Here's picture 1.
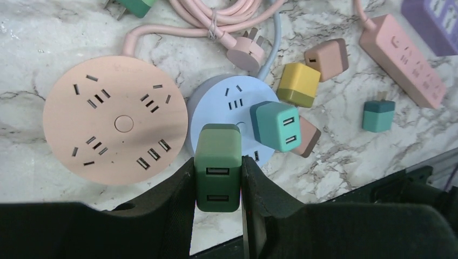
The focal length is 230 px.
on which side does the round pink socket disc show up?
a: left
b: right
a
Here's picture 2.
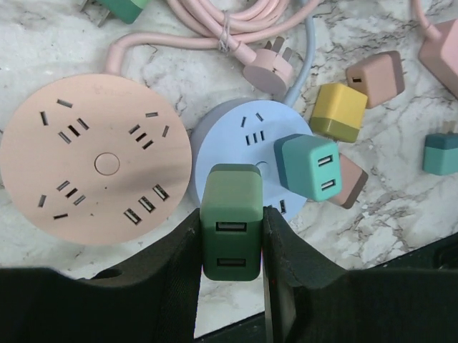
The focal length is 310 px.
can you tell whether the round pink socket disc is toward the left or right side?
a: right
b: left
b
